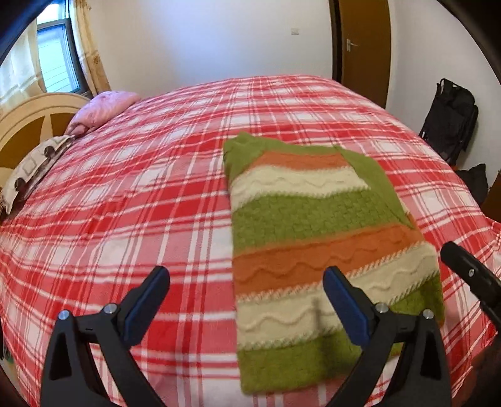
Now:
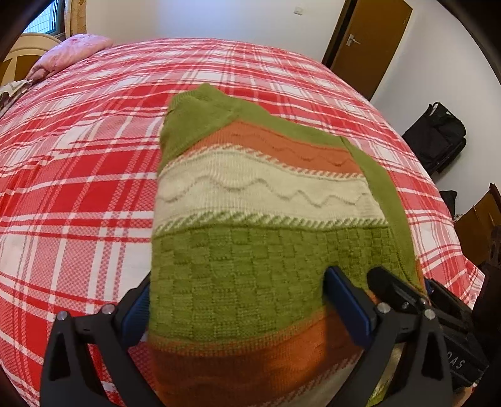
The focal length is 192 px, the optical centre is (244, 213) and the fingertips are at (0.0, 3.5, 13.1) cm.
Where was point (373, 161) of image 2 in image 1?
[367, 156]
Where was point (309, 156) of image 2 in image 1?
[311, 162]
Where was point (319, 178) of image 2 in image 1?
[319, 173]
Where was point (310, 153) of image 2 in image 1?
[311, 161]
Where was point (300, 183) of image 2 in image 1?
[306, 177]
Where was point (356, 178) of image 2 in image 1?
[345, 168]
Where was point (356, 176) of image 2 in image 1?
[345, 167]
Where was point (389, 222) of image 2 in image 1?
[374, 189]
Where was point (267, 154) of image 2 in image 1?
[285, 166]
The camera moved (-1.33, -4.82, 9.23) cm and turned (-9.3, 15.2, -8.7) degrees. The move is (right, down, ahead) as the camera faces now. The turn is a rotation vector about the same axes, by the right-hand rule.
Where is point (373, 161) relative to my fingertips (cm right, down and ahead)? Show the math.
Match in image 1: (367, 156)
Lens distortion: large, but it has little effect on this depth
Without the rotation = (367, 156) rotated by (9.3, -15.2, 8.7) degrees = (317, 145)
Shift in x = 317 - 373 = -56 px
Pixels from centre = 317 - 244 = 73 px
Depth = (focal length * move right - pixels from centre * move ahead) / shift = (192 * (-1.33) - 73 * 9.23) / (-56) = (-255.36 - 673.79) / (-56) = -929.15 / (-56) = 16.6 cm
Right of the camera: about 13.7 cm
Down from the camera: about -5.6 cm
Offset = (right, down, depth) - fingertips = (13.7, -5.6, 16.6) - (0.0, 3.5, 13.1) = (13.7, -9.1, 3.5) cm
Between the fingers? no
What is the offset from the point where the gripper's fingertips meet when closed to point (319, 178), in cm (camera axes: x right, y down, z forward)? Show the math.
Match in image 1: (319, 173)
Lens distortion: small
Without the rotation = (319, 173) rotated by (9.3, -15.2, 8.7) degrees = (274, 151)
Shift in x = 274 - 319 = -45 px
Pixels from centre = 274 - 244 = 30 px
Depth = (focal length * move right - pixels from centre * move ahead) / shift = (192 * (-1.33) - 30 * 9.23) / (-45) = (-255.36 - 276.9) / (-45) = -532.26 / (-45) = 11.8 cm
Right of the camera: about 4.9 cm
Down from the camera: about -2.3 cm
Offset = (right, down, depth) - fingertips = (4.9, -2.3, 11.8) - (0.0, 3.5, 13.1) = (4.9, -5.8, -1.3) cm
Between the fingers? no
